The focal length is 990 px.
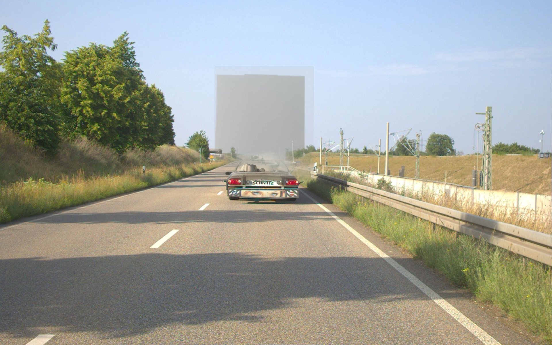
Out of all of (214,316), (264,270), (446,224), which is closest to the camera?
(214,316)

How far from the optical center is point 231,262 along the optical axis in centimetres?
1432

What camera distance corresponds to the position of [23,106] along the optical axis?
47.2m

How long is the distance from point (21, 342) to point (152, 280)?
161 inches

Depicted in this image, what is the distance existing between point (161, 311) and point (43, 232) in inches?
408

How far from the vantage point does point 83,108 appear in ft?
199

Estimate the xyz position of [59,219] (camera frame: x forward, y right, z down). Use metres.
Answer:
(23.78, -5.19, 1.21)

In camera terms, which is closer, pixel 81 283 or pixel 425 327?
pixel 425 327

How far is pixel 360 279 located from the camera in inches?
498

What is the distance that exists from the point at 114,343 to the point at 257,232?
12077 mm

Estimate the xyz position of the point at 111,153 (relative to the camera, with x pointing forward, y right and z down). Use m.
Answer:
(67.34, -11.09, -1.06)

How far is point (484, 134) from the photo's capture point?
233 feet

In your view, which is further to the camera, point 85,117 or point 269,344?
point 85,117

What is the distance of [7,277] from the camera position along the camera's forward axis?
1219cm

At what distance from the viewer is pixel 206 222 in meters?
22.9

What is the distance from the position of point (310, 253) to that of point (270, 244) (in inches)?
61.2

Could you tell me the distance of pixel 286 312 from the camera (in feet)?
32.1

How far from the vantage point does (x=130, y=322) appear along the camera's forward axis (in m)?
9.02

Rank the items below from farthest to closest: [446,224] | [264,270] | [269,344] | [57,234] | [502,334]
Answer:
1. [57,234]
2. [446,224]
3. [264,270]
4. [502,334]
5. [269,344]

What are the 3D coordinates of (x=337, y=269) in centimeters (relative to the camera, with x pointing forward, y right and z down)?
(1365, 87, 138)

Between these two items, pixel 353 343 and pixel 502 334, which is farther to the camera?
pixel 502 334

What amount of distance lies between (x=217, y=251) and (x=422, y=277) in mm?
4166

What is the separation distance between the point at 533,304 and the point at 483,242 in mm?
5054
